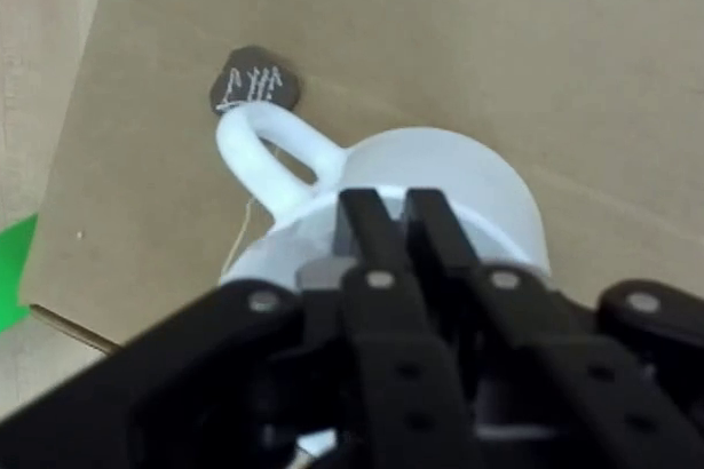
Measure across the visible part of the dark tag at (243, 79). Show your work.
Physical size ~ 3.1 cm
Endpoints: (213, 82), (298, 75)
Size in the image = sqrt((298 - 213)**2 + (82 - 75)**2) = 85 px
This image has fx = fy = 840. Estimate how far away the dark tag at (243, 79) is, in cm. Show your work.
Distance from the camera = focal length * physical size / size in the image = 840 * 3.1 / 85 = 30.6 cm
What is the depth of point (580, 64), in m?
0.262
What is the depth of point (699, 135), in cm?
25.7
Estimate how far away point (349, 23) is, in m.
0.280
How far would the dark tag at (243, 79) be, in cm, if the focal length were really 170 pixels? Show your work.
Distance from the camera = focal length * physical size / size in the image = 170 * 3.1 / 85 = 6.2 cm
